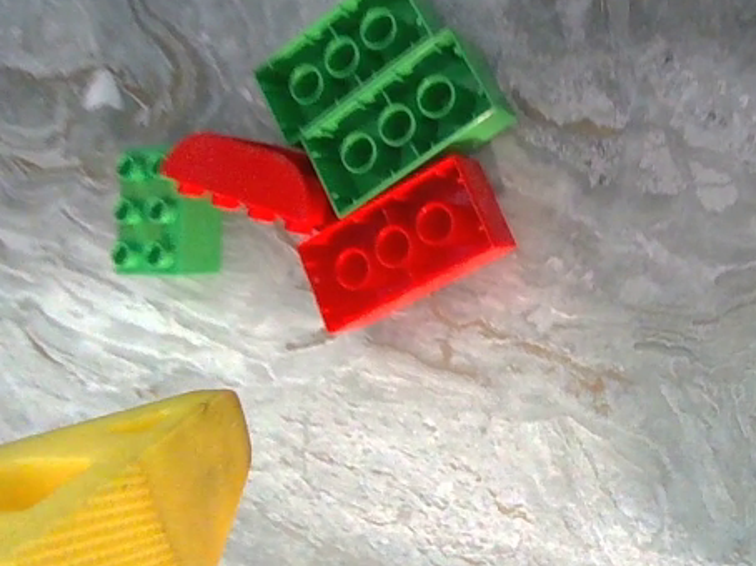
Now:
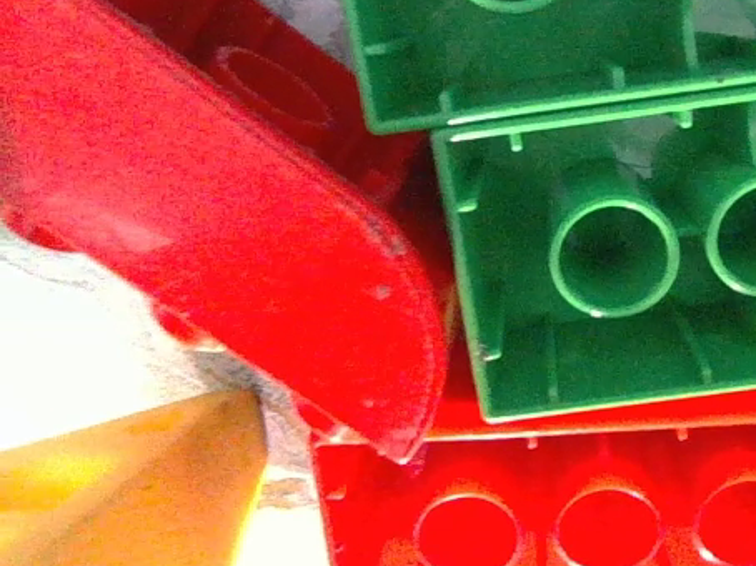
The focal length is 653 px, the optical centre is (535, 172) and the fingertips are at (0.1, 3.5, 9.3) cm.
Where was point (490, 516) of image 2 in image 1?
[356, 256]
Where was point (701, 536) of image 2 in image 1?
[422, 235]
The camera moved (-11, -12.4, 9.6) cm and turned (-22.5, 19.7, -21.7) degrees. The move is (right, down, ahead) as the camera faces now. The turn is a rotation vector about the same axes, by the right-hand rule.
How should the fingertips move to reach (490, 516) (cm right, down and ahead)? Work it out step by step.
Match in image 1: (356, 256)
Lens distortion: small
Without the rotation = (356, 256) rotated by (22.5, -19.7, 21.7) degrees = (93, -153)
Shift in y = -153 − 516 = -669 px
Pixels from centre = -153 − 172 = -325 px
Depth = (focal length × move down − pixels from centre × move ahead) ÷ shift = (653 × (-12.4) − (-325) × 9.6) ÷ (-669) = (-8097.2 − (-3120)) ÷ (-669) = -4977.2 ÷ (-669) = 7.4 cm
Right of the camera = (x − centre x) × depth ÷ focal length = (490 − 535) × 7.4 ÷ 653 = -0.5 cm
Down from the camera = (y − centre y) × depth ÷ focal length = (516 − 172) × 7.4 ÷ 653 = 3.9 cm
Offset = (right, down, depth) − fingertips = (-0.5, 3.9, 7.4) − (0.1, 3.5, 9.3) = (-0.6, 0.4, -1.9) cm
Between the fingers? yes
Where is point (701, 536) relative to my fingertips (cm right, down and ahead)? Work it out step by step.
Match in image 1: (422, 235)
Lens distortion: small
Without the rotation = (422, 235) rotated by (22.5, -19.7, 21.7) degrees = (189, -140)
Shift in y = -140 − 536 = -676 px
Pixels from centre = -140 − 172 = -312 px
Depth = (focal length × move down − pixels from centre × move ahead) ÷ shift = (653 × (-12.4) − (-312) × 9.6) ÷ (-676) = (-8097.2 − (-2995.2)) ÷ (-676) = -5102 ÷ (-676) = 7.5 cm
Right of the camera = (x − centre x) × depth ÷ focal length = (701 − 535) × 7.5 ÷ 653 = 1.9 cm
Down from the camera = (y − centre y) × depth ÷ focal length = (536 − 172) × 7.5 ÷ 653 = 4.2 cm
Offset = (right, down, depth) − fingertips = (1.9, 4.2, 7.5) − (0.1, 3.5, 9.3) = (1.8, 0.7, -1.8) cm
Between the fingers? yes
